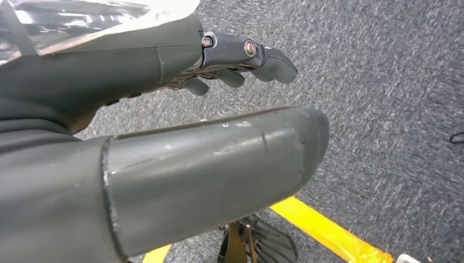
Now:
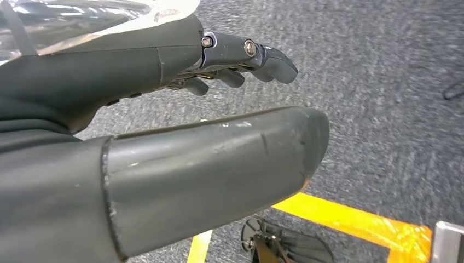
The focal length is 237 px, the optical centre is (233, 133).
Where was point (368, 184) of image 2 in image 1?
[349, 202]
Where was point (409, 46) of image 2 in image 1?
[435, 77]
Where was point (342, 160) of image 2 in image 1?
[332, 172]
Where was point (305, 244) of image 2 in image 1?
[275, 239]
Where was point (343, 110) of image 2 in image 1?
[348, 125]
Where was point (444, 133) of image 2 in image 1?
[437, 174]
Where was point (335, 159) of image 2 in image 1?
[326, 169]
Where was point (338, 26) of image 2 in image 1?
[371, 34]
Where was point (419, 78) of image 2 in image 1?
[433, 113]
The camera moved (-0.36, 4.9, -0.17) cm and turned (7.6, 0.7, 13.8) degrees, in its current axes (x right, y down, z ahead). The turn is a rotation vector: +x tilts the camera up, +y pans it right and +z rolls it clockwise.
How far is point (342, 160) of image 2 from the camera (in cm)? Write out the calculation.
Match in image 1: (332, 172)
Lens distortion: small
Without the rotation = (332, 172) rotated by (-7.6, -0.7, -13.8) degrees = (341, 179)
Disparity in y = 179 - 160 = 19 px
Pixels from centre = 179 - 133 = 46 px
Depth = (focal length × move down - pixels from centre × move ahead) / disparity = (237 × 4.9 - 46 × (-0.17)) / 19 = (1161.3 - (-7.82)) / 19 = 1169.12 / 19 = 61.5 cm
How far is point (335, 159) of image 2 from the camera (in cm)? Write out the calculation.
Match in image 1: (326, 169)
Lens distortion: small
Without the rotation = (326, 169) rotated by (-7.6, -0.7, -13.8) degrees = (335, 178)
Disparity in y = 178 - 159 = 19 px
Pixels from centre = 178 - 133 = 45 px
Depth = (focal length × move down - pixels from centre × move ahead) / disparity = (237 × 4.9 - 45 × (-0.17)) / 19 = (1161.3 - (-7.65)) / 19 = 1168.95 / 19 = 61.5 cm
